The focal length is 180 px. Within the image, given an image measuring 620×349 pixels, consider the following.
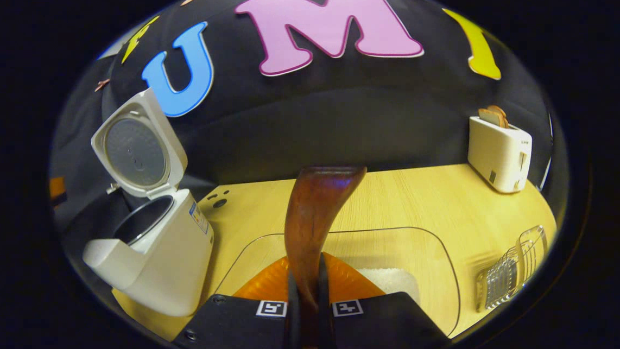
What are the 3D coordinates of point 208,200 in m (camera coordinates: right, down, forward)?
(-0.403, 0.114, 0.599)

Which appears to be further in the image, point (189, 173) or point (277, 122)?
point (189, 173)

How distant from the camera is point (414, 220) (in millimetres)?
274

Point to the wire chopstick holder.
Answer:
(511,273)

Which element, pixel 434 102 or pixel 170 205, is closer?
pixel 170 205

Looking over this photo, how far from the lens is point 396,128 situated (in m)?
0.375

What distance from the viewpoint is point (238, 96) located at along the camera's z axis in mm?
356

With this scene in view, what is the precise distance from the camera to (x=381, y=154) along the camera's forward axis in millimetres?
437

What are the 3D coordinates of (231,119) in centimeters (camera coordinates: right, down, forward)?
(-20.5, -16.7, 40.2)

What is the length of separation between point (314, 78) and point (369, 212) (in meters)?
0.337

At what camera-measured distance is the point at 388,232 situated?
0.272m

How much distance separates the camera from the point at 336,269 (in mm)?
105

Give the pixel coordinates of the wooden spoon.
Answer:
(315, 219)

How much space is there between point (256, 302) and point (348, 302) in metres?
0.045

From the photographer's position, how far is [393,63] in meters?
0.264

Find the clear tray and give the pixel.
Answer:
(431, 263)

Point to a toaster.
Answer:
(500, 152)

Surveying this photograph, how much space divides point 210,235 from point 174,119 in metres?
0.416

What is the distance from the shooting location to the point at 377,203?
0.357 m

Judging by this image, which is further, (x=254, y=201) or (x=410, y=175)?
(x=254, y=201)

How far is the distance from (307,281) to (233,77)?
0.441 meters

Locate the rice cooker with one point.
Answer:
(158, 252)
